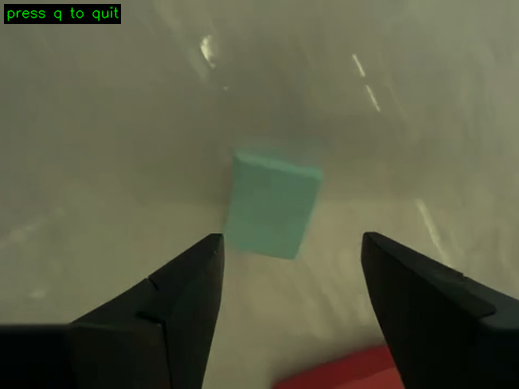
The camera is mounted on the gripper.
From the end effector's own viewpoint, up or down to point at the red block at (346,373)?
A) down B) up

A

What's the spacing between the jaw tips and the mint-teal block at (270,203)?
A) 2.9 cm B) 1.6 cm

A

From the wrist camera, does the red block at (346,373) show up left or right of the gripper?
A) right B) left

A

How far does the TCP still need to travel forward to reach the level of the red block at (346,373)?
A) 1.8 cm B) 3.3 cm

A

